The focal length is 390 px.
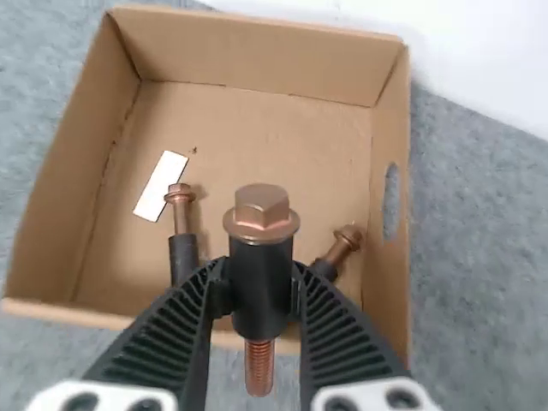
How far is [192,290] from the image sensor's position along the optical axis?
0.11 meters

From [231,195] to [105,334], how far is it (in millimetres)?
116

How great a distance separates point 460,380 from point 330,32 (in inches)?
9.02

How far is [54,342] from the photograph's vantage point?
0.23 m

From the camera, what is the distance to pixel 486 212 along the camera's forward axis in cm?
27.7

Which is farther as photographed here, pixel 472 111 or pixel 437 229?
pixel 472 111

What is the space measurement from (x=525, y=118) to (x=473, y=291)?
144 mm

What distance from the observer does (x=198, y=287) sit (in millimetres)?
114

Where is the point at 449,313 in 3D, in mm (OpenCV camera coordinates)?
(108, 70, 250)

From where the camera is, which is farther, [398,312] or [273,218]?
[398,312]

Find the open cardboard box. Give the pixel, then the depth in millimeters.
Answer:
(387, 197), 279 millimeters

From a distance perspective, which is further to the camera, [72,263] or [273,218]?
[72,263]

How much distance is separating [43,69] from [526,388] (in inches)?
15.92

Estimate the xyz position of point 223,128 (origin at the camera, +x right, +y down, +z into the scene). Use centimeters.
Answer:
(-4.4, -5.7, 28.8)

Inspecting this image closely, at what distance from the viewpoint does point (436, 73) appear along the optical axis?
29.8 cm

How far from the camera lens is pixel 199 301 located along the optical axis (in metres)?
0.11

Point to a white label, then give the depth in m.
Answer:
(161, 197), 0.264 m

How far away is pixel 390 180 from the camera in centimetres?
28.1

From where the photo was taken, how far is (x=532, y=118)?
295 mm
